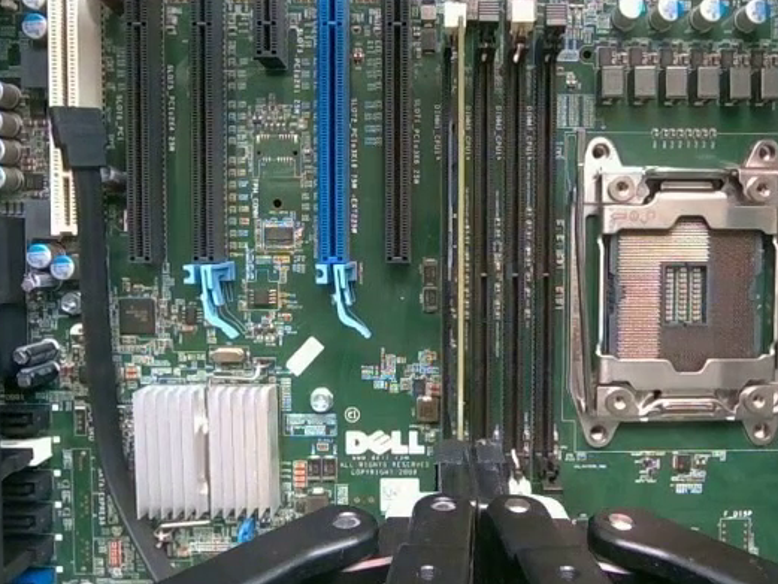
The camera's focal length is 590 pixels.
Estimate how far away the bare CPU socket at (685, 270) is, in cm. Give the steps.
Real size ≈ 8.2 cm
Edges: (685, 172), (685, 420)
Size in pixels = 420 - 172 = 248 px
Distance from the camera = focal length × real size / size in pixels = 590 × 8.2 / 248 = 19.5 cm
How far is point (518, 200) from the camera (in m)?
0.194
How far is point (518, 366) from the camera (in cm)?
19.5
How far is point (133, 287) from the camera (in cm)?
19.6
